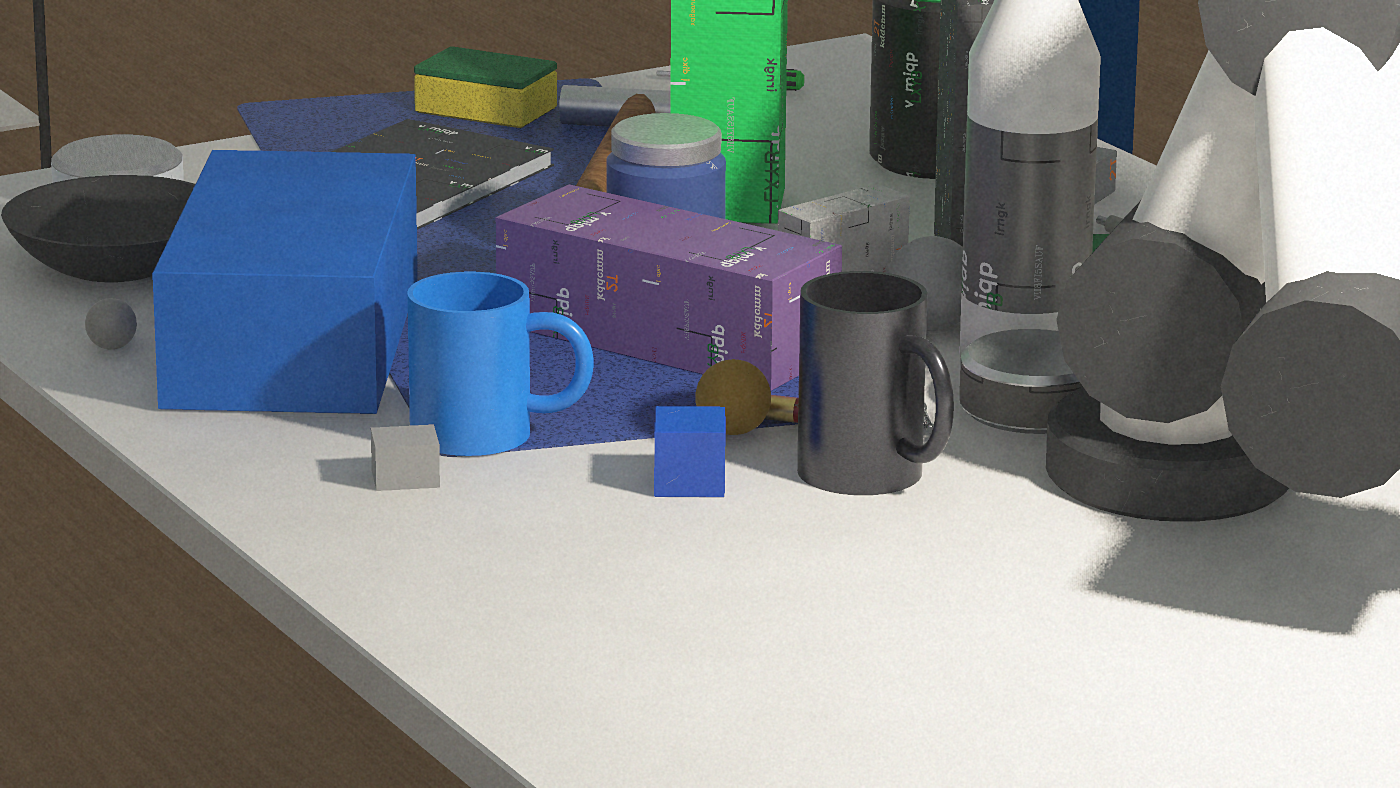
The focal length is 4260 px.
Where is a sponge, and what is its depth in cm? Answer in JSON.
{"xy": [485, 87], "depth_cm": 293.3}
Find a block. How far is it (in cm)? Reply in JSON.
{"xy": [689, 451], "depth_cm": 231.4}
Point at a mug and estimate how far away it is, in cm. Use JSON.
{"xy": [481, 361], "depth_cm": 235.5}
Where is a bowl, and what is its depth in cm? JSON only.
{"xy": [98, 224], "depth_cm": 270.7}
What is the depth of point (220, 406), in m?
2.433
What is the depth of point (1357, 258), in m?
2.138
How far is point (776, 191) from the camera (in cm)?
274.1
